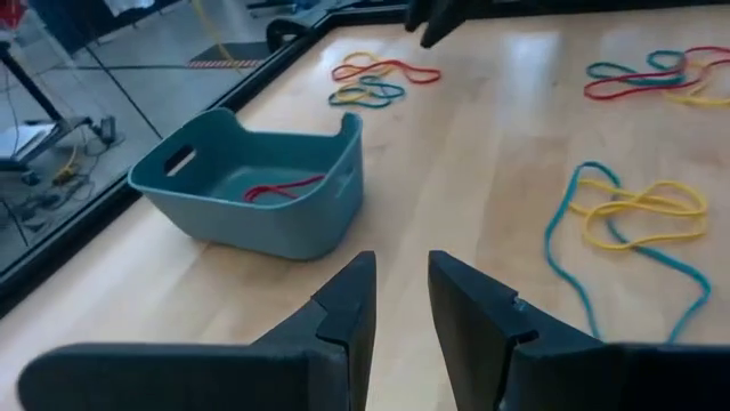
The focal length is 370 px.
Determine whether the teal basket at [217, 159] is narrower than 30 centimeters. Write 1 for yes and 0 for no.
1
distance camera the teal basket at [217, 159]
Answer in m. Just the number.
0.317
